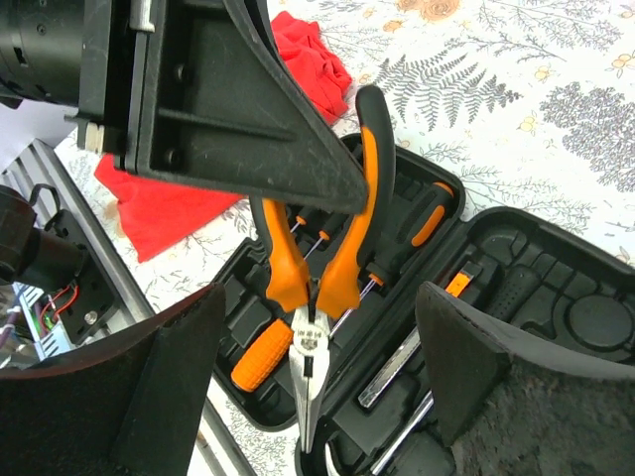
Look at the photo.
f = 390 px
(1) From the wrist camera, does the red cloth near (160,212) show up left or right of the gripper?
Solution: left
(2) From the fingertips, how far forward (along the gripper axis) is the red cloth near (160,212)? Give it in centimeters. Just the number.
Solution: 21.5
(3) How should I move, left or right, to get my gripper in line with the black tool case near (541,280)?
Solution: right
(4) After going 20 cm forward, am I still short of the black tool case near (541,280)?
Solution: No.
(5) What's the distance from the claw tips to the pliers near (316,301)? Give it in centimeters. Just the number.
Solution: 1.6
